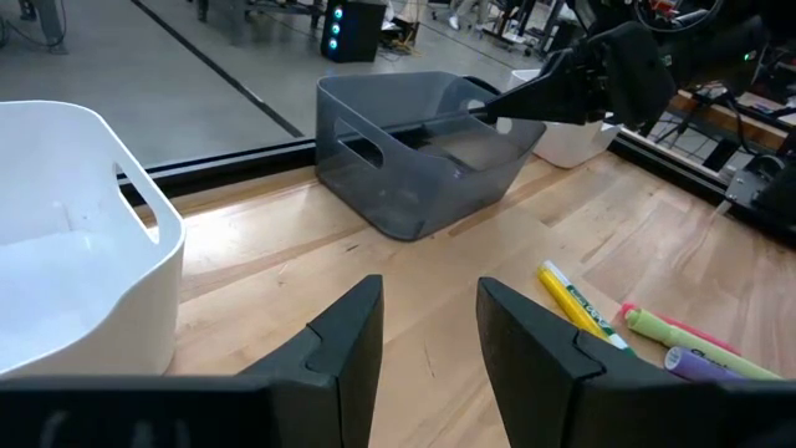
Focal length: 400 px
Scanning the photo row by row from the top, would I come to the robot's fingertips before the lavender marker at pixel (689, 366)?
yes

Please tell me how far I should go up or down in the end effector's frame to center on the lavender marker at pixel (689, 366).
down by 13cm

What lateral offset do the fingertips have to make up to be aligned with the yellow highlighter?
right by 12cm

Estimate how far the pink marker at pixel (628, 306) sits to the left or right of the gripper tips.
right by 18cm

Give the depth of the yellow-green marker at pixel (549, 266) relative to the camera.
approximately 33cm

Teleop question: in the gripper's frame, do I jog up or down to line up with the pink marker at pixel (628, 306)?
down

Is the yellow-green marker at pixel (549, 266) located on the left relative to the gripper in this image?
no

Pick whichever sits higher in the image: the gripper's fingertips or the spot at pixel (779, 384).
the gripper's fingertips

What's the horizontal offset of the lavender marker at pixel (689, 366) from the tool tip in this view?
right by 19cm

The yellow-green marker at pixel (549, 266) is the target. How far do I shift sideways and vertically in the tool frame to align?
right by 11cm, then down by 9cm

